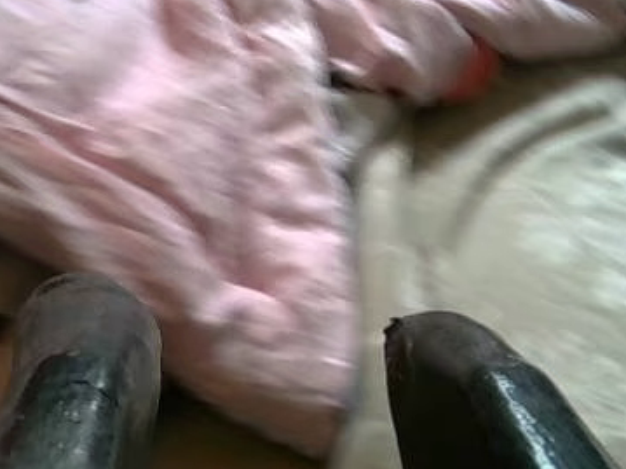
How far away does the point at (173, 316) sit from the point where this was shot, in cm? 21.1 cm.
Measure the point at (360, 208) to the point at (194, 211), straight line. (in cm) 12.1 cm.
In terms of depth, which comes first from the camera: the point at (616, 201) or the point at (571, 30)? The point at (616, 201).
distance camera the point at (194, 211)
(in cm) 23.6 cm.
